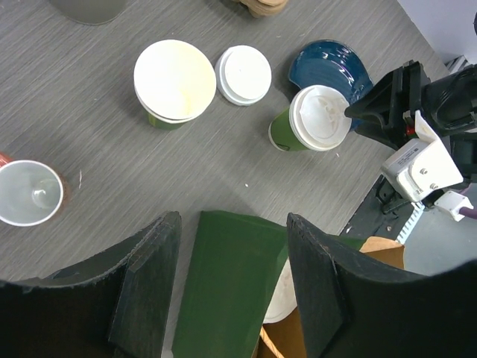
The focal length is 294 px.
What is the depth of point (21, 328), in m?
0.04
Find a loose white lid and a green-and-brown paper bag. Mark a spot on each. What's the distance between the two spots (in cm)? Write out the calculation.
Loose white lid: at (244, 75), depth ≈ 45.1 cm
Green-and-brown paper bag: at (231, 291), depth ≈ 25.3 cm
Gap across the image ≈ 25.9 cm
Depth gap = 45.1 - 25.3 = 19.8 cm
Distance = √(gap across the image² + depth gap²) = √(25.9² + 19.8²) = 32.6 cm
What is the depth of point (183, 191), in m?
0.44
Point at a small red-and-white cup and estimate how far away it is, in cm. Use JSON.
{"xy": [30, 192], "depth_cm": 36.6}
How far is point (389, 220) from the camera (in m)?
0.56
